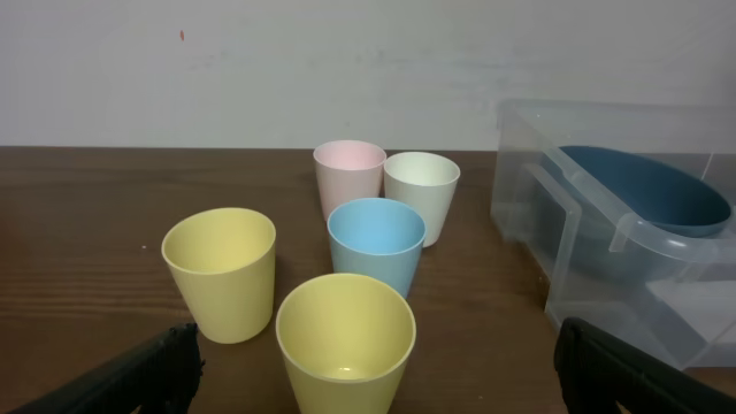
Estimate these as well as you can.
If the photo were rotated 180 degrees, which side of the blue cup located at (376, 229) would the yellow cup located at (219, 247) be on, right or left?
right
If this photo were printed on clear film and viewed from the back, would the yellow cup located at (219, 247) be on the left or right of the blue cup located at (376, 229)?
right
